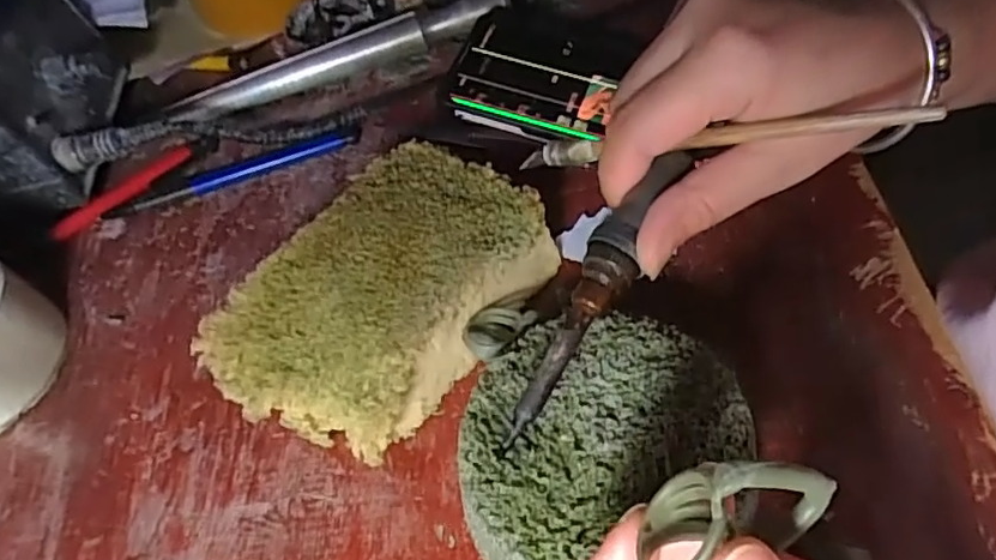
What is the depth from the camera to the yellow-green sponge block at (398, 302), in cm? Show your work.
Edges: (254, 420), (502, 175)
Real size across the view: about 15.3 cm
Apparent size = sqrt((502 - 254)^2 + (420 - 175)^2) = 349 px
Focal length: about 680 px
Depth = focal length * real size / apparent size = 680 * 15.3 / 349 = 29.8 cm
